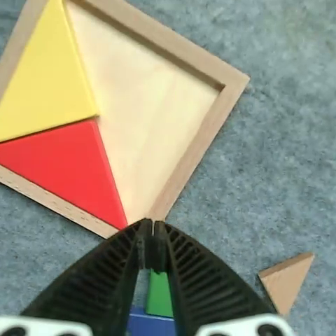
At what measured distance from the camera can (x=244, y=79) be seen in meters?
0.169

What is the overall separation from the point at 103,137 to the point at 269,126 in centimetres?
9.6

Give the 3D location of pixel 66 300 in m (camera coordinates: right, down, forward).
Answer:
(-0.026, 0.034, 0.082)

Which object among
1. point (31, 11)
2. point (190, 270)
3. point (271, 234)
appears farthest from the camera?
point (271, 234)

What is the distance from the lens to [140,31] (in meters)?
0.166

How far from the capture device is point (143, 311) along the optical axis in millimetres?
199

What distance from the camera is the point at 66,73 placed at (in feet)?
0.558

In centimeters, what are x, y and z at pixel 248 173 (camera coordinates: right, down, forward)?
(4.8, 0.3, 18.6)

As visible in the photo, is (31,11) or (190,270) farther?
(31,11)

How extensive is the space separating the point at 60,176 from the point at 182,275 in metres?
0.111

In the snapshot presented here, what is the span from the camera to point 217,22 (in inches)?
6.80

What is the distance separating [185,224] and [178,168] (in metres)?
0.038

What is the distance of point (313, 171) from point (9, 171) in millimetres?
176

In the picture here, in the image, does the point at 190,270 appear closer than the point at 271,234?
Yes

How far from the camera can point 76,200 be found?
18.3cm

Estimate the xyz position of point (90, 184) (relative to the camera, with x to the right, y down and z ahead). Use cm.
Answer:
(-4.4, 1.0, 18.1)

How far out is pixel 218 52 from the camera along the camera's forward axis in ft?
0.576

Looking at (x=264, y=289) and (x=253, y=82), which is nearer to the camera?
(x=253, y=82)

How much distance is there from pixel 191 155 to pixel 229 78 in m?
0.046

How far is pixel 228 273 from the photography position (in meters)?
0.095

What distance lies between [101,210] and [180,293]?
10.5 cm

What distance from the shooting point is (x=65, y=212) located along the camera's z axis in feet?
0.606

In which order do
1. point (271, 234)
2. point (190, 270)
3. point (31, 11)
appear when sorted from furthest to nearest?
1. point (271, 234)
2. point (31, 11)
3. point (190, 270)
